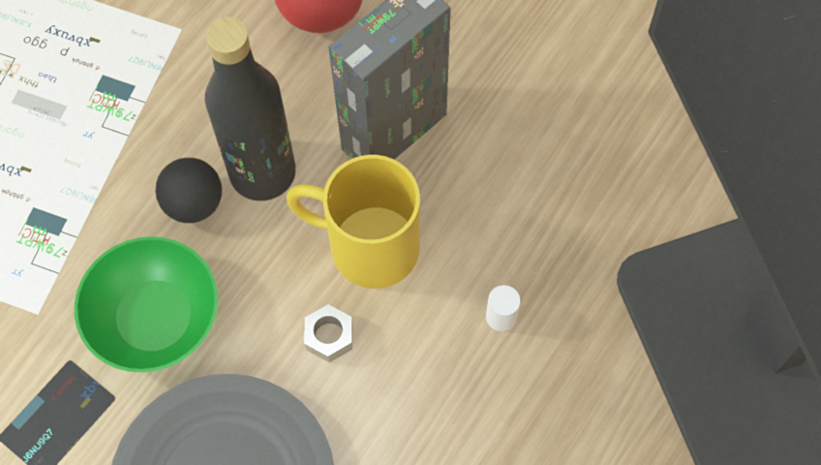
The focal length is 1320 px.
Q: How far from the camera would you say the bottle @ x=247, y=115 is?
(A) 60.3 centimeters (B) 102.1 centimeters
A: B
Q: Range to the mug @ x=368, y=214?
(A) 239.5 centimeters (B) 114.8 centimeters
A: B
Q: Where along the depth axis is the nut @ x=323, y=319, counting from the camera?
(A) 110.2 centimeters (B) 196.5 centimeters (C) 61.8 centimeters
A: A
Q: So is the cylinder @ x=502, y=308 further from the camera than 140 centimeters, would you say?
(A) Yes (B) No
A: B
